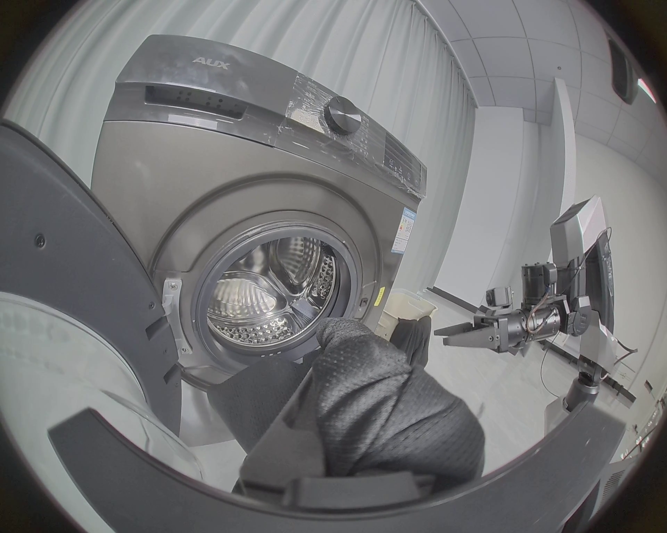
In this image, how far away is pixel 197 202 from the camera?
173 mm

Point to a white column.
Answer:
(563,153)

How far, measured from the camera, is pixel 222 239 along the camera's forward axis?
0.213m

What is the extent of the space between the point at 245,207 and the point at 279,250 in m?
0.367

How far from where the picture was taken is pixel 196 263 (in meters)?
0.202

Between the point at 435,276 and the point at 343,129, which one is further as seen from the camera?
the point at 435,276

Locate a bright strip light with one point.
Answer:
[646, 89]

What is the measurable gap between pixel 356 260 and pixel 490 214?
246.1 centimetres

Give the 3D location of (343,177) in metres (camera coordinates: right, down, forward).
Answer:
(0.015, -0.140, 0.268)

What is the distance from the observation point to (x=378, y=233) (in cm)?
37.0

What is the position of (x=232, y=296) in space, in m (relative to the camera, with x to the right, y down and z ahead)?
(-0.325, 0.101, 0.533)

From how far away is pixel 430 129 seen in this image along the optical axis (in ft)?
3.798

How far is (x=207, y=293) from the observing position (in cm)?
21.9

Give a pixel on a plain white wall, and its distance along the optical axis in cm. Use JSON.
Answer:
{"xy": [486, 229], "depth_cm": 182.1}

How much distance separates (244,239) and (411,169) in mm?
371

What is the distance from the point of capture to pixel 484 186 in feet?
5.855

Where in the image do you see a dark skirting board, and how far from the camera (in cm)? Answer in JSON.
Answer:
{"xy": [452, 297], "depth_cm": 214.0}

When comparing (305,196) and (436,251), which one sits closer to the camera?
(305,196)

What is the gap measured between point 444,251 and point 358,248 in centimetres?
227.1

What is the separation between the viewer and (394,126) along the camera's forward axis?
932 mm

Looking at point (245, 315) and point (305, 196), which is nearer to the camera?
point (305, 196)
